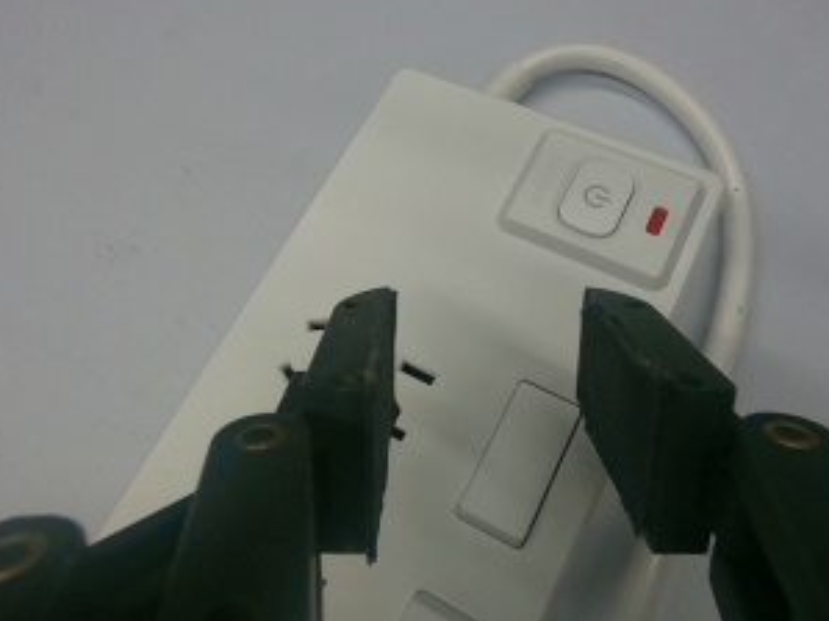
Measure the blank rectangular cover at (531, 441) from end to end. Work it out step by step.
Physical span ≈ 2.9 cm
Endpoints: (487, 531), (556, 394)
Apparent span = √((556 - 487)² + (531 - 394)²) = 153 px
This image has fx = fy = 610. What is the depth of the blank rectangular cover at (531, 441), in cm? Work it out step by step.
Distance = focal length × physical span / apparent span = 610 × 2.9 / 153 = 11.6 cm
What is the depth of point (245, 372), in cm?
13.0
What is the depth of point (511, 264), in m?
0.130
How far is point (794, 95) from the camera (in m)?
0.164
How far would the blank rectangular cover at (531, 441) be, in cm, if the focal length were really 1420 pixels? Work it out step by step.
Distance = focal length × physical span / apparent span = 1420 × 2.9 / 153 = 26.9 cm
